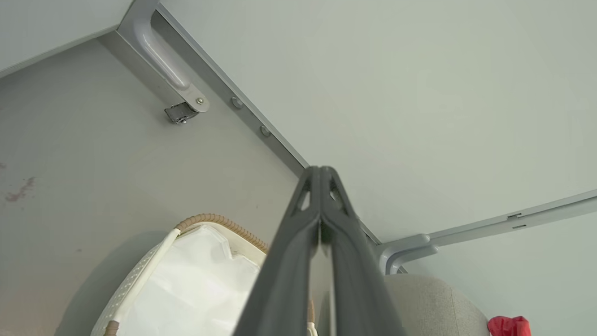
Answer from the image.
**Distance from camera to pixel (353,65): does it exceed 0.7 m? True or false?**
false

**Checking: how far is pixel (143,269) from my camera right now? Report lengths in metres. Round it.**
around 0.31 m

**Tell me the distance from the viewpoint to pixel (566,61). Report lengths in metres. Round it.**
around 0.45 m

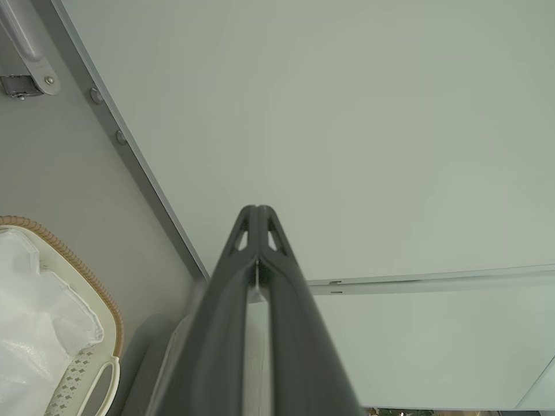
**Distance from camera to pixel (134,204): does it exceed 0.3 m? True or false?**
true

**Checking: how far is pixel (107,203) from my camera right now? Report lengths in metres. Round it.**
around 0.61 m

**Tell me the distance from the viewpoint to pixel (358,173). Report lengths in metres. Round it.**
around 0.63 m

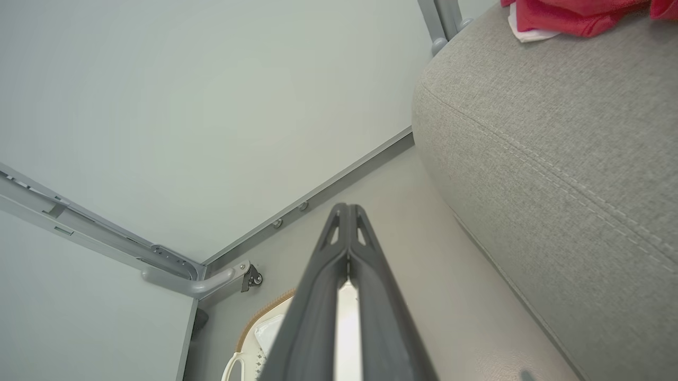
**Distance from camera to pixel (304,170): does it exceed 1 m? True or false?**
false

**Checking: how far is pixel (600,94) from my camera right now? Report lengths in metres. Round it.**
around 0.17 m

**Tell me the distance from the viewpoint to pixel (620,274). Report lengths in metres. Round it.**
around 0.14 m

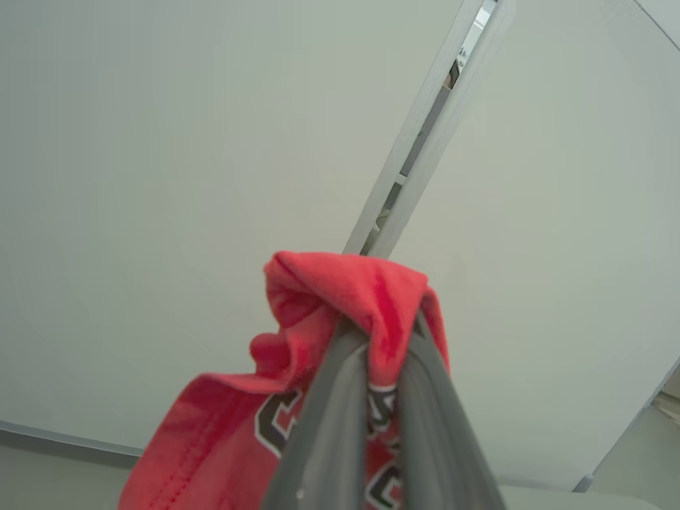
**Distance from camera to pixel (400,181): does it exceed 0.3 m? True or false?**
true

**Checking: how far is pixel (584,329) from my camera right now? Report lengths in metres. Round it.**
around 0.77 m

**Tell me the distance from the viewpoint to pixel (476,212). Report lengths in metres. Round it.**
around 0.64 m

